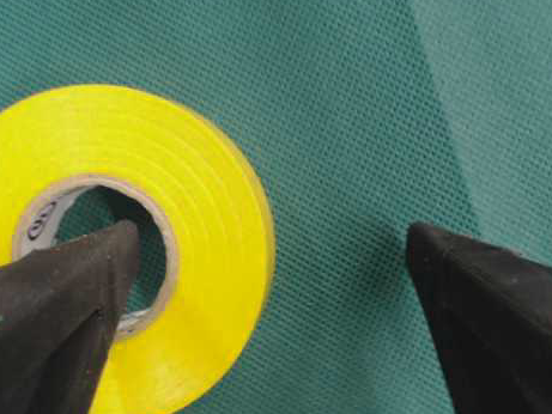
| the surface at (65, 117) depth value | 158 millimeters |
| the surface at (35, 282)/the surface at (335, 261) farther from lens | the surface at (335, 261) |
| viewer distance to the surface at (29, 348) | 110 millimeters |
